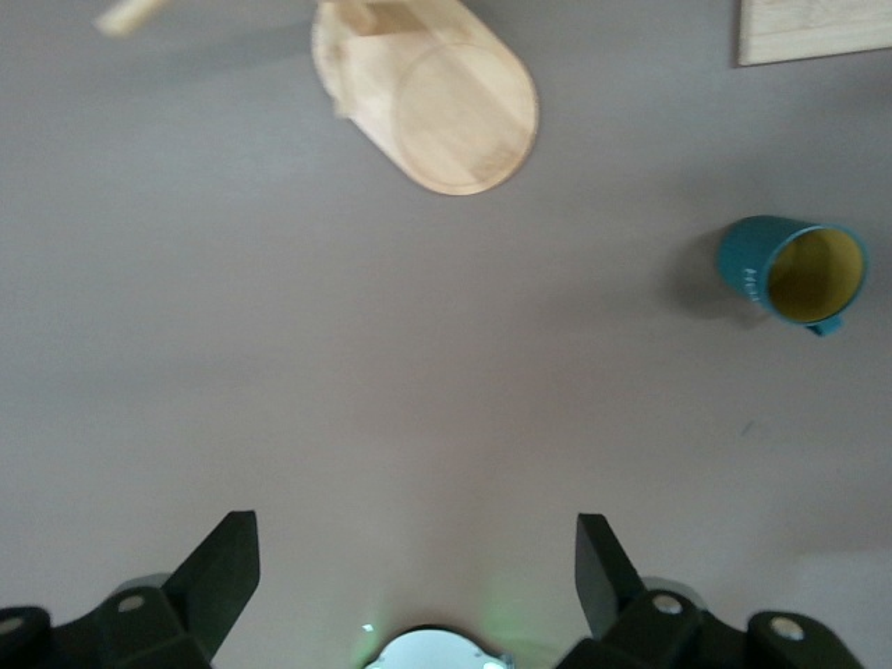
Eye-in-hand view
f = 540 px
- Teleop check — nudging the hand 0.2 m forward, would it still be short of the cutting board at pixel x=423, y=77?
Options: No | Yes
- Yes
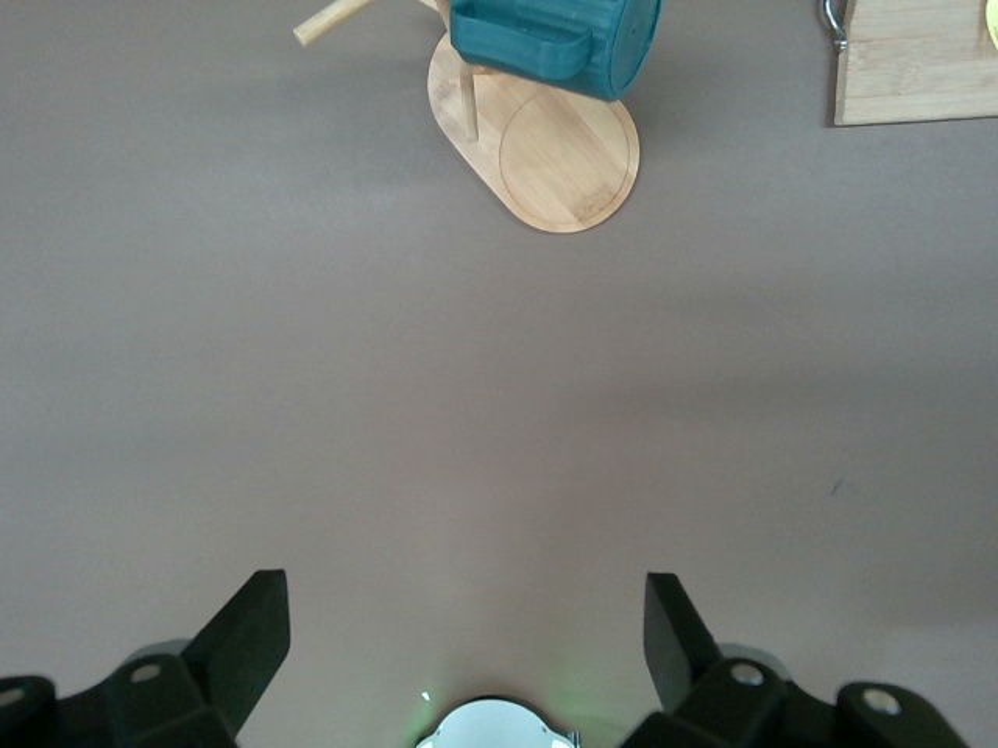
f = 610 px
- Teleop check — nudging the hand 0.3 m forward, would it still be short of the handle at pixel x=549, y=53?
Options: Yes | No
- No
